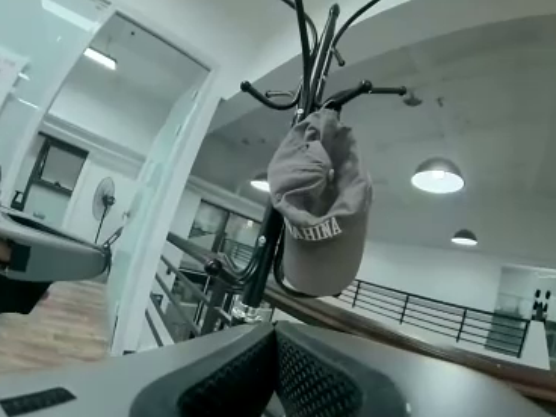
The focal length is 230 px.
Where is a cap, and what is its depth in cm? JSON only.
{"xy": [319, 177], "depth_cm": 27.3}
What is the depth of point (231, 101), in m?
1.749
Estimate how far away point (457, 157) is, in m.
2.974
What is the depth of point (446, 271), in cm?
456.1
